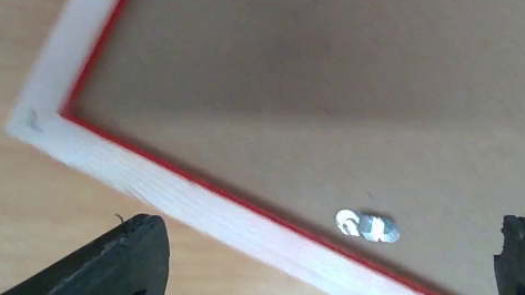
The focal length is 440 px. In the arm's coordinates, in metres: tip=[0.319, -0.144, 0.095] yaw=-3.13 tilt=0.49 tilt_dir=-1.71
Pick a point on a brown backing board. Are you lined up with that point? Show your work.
Brown backing board: pixel (423, 24)
Spot straight below the gripper: (316, 175)
Error right in the picture ≈ 0.044 m
Error up in the picture ≈ 0.063 m
Picture right, in the arm's axes = (cos(yaw), sin(yaw)) = (cos(-3.13), sin(-3.13)) = (-1.000, -0.012)
Picture up, in the arm's axes = (-sin(yaw), cos(yaw)) = (0.012, -1.000)
Move = error right * picture right + error up * picture up = 0.044 * (-1.000, -0.012) + 0.063 * (0.012, -1.000) = (-0.043, -0.064) m
Target = tip + move = (0.319, -0.144) + (-0.043, -0.064) = (0.276, -0.208) m
Distance to move = sqrt((-0.043)^2 + (-0.064)^2) = 0.077 m
Lined up (within 0.02 m)? 0.077 >= 0.02, so no
